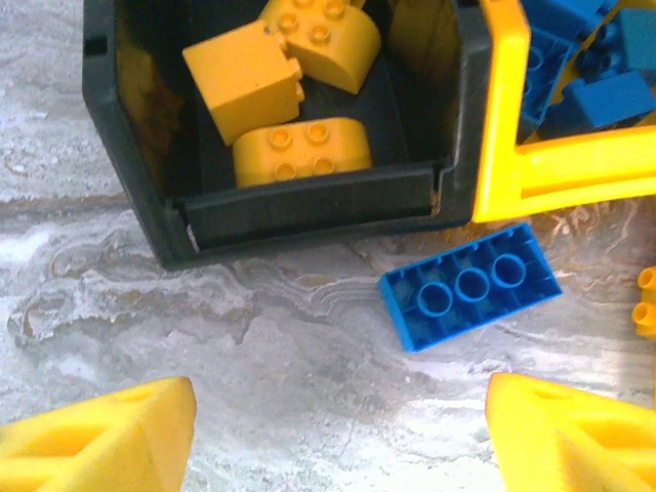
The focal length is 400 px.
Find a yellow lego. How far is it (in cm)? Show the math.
Pixel: (247, 79)
Edge pixels: (202, 98), (296, 60)
Size in pixels = sqrt((296 - 202)^2 + (98 - 60)^2) = 101 px
Actual size: about 4.3 cm
Depth = focal length * actual size / size in pixels = 400 * 4.3 / 101 = 17.0 cm
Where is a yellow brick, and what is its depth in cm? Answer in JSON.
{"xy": [333, 38], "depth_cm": 18.6}
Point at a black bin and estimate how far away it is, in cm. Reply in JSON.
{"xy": [422, 118], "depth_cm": 16.6}
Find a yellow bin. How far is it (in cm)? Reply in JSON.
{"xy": [534, 176], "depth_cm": 14.8}
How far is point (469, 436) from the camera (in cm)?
16.3
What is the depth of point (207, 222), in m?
0.14
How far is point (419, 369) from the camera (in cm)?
17.0
